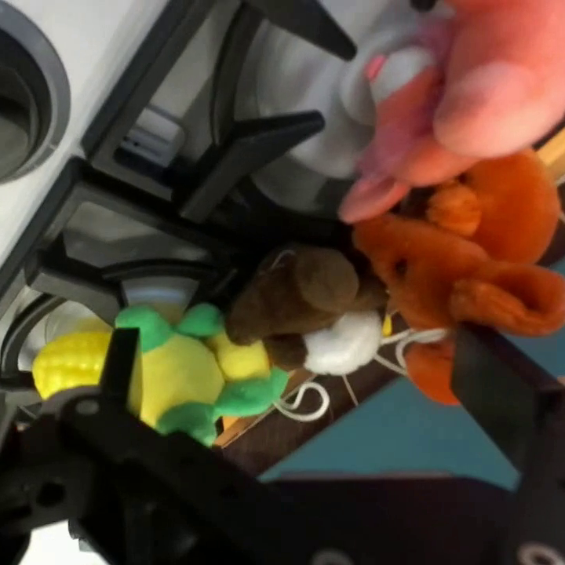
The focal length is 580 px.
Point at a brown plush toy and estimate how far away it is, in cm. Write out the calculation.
Location: (308, 289)
Endpoints: (252, 278), (367, 341)
Size in the image = sqrt((367 - 252)**2 + (341 - 278)**2) = 131 px
Actual size ~ 4.4 cm
Depth = focal length * actual size / size in the image = 580 * 4.4 / 131 = 19.5 cm
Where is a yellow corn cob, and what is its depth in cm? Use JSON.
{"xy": [67, 366], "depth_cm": 21.3}
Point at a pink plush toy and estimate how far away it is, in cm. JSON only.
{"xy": [475, 89], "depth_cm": 13.4}
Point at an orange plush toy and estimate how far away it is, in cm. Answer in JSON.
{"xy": [451, 260], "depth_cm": 15.4}
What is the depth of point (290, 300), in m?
0.182
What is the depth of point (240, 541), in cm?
7.4
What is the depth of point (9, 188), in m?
0.180
